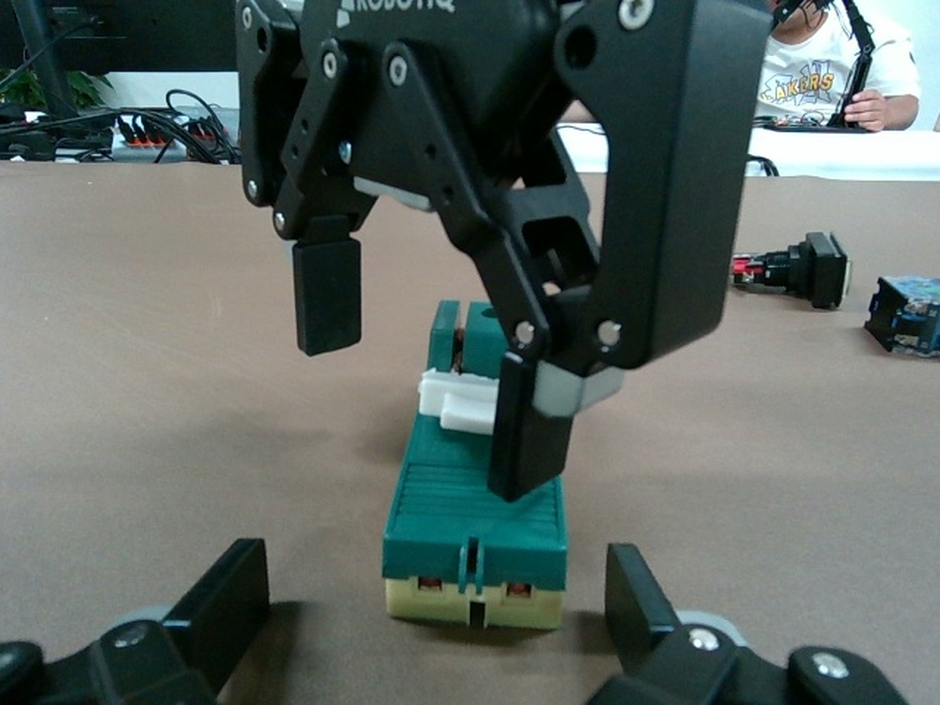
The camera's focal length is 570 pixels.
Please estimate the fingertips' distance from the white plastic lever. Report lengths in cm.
5.3 centimeters.
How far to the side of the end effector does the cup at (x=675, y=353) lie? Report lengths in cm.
Not in view.
